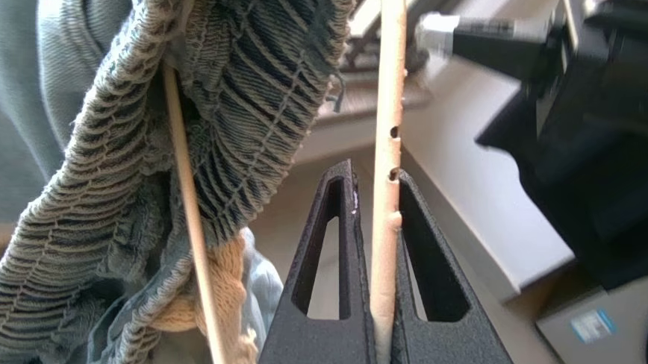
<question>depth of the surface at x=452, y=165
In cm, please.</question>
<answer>Around 143.1 centimetres</answer>
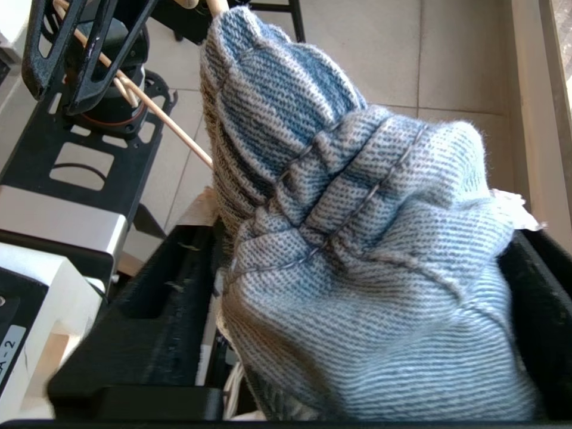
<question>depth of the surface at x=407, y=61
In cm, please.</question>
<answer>Around 118.5 centimetres</answer>
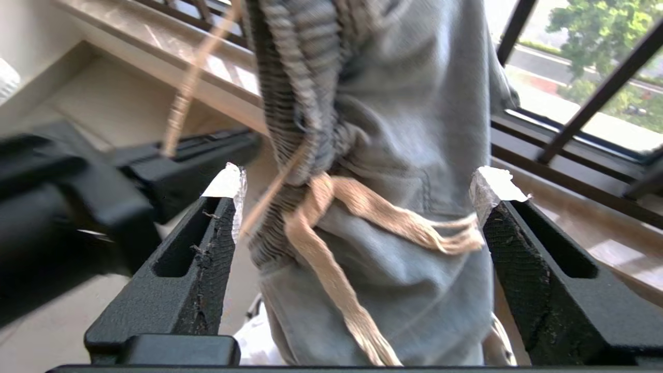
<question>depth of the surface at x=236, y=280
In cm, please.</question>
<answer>Around 84.1 centimetres</answer>
